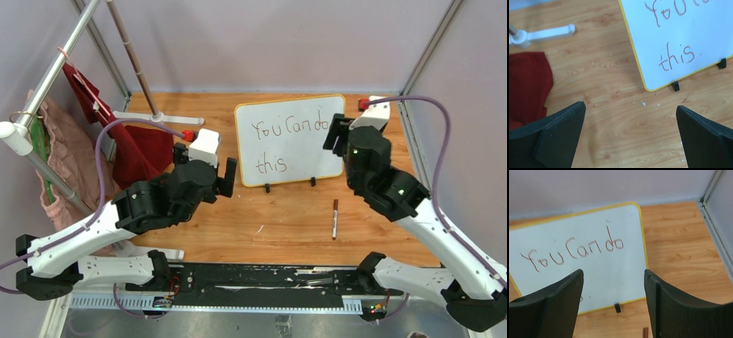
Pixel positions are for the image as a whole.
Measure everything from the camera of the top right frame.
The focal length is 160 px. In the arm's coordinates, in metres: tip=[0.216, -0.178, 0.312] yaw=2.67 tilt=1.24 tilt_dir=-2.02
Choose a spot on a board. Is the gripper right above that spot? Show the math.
Board: pixel (707, 30)
Spot straight below the gripper: (636, 134)
Offset right in the picture ≈ 0.175 m
Offset up in the picture ≈ 0.238 m
Picture right, in the arm's axes = (cos(yaw), sin(yaw)) = (cos(2.67), sin(2.67)) = (-0.891, 0.454)
Picture up, in the arm's axes = (-sin(yaw), cos(yaw)) = (-0.454, -0.891)
Move = offset right × picture right + offset up × picture up = 0.175 × (-0.891, 0.454) + 0.238 × (-0.454, -0.891) = (-0.264, -0.133) m
Target = tip + move = (0.216, -0.178) + (-0.264, -0.133) = (-0.048, -0.311) m
Distance to move = √((-0.264)² + (-0.133)²) = 0.296 m
Lined up (within 0.02 m)? 0.296 ≥ 0.02, so no
